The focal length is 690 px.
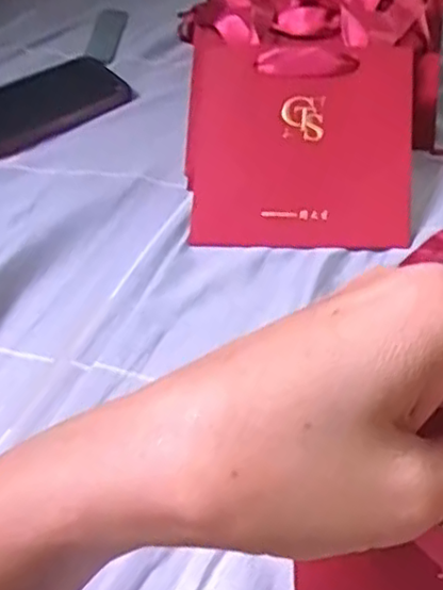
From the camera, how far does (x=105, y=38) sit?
0.661 meters

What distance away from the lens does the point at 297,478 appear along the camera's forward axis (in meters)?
0.132

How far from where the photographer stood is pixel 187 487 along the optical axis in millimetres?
131

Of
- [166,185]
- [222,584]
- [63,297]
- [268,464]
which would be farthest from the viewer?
[166,185]

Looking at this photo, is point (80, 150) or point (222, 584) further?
point (80, 150)

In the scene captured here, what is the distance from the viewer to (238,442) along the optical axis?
132 mm

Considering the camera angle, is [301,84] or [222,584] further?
[301,84]

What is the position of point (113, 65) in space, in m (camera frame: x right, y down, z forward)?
(-0.088, -0.189, 0.617)

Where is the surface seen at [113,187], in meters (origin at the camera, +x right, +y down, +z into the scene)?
(-0.073, -0.072, 0.500)

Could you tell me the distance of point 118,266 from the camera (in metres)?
0.453

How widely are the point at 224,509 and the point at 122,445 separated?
0.081ft

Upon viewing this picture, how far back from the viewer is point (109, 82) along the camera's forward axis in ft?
1.936

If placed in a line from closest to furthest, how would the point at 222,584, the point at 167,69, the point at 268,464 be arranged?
the point at 268,464
the point at 222,584
the point at 167,69

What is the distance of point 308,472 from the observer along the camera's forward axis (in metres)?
0.132

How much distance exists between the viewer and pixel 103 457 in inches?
5.55

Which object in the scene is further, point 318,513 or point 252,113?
point 252,113

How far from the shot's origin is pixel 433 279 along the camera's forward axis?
5.66 inches

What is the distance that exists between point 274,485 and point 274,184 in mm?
345

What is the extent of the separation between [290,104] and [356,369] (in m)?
0.357

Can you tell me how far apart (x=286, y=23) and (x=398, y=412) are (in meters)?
0.428

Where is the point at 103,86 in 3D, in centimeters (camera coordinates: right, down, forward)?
(-9.1, -16.3, 58.4)

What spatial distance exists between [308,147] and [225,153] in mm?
56

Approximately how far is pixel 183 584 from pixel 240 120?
301 mm
